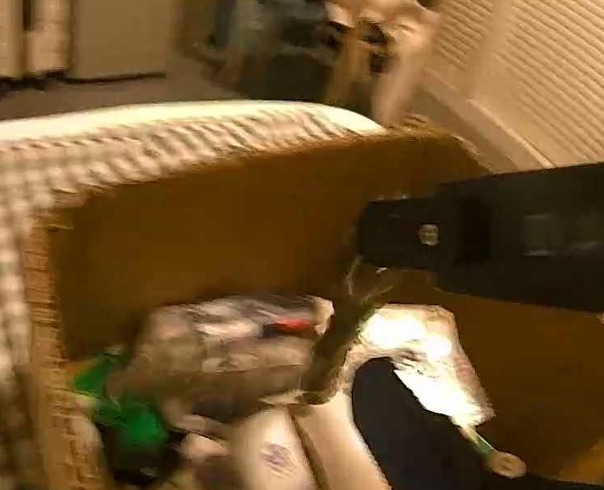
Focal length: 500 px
Prompt: Depth to the cardboard box at (248, 196), please. Reply in plain English.
Response: From where the picture was taken, the cardboard box at (248, 196) is about 247mm away.

Prompt: Depth to the spot at pixel (112, 248), please. Reply in plain English.
Response: From where the picture was taken, the spot at pixel (112, 248) is about 217mm away.

Prompt: Depth to the spot at pixel (276, 290), please. Reply in plain English.
Response: From where the picture was taken, the spot at pixel (276, 290) is about 308mm away.

Prompt: Depth to the spot at pixel (202, 213), please. Reply in plain English.
Response: From where the picture was taken, the spot at pixel (202, 213) is about 236mm away.

Prompt: Depth to the spot at pixel (21, 106), please. Reply in plain English.
Response: From where the picture was taken, the spot at pixel (21, 106) is about 1356mm away.

